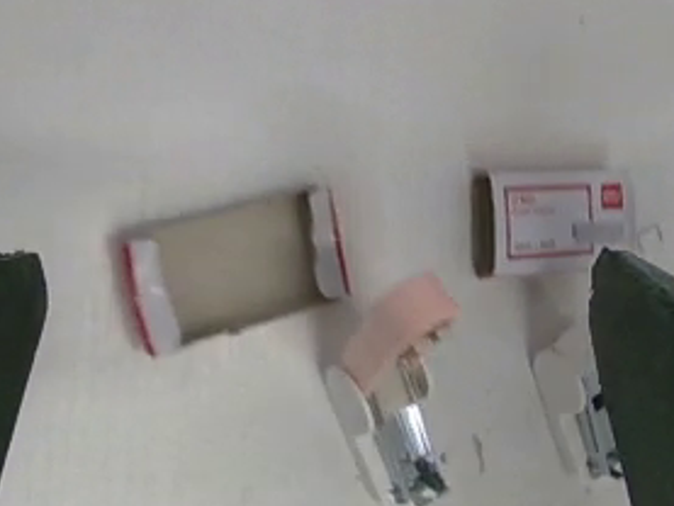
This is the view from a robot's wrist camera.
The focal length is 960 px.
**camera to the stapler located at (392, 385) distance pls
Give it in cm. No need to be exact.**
34 cm

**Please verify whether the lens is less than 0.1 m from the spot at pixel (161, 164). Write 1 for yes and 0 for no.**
0

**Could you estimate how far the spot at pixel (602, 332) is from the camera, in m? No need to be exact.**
0.15 m

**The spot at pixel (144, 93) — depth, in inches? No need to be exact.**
12 in

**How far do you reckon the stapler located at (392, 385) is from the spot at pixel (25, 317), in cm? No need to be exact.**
21 cm

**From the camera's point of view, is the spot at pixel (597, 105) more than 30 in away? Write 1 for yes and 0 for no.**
0

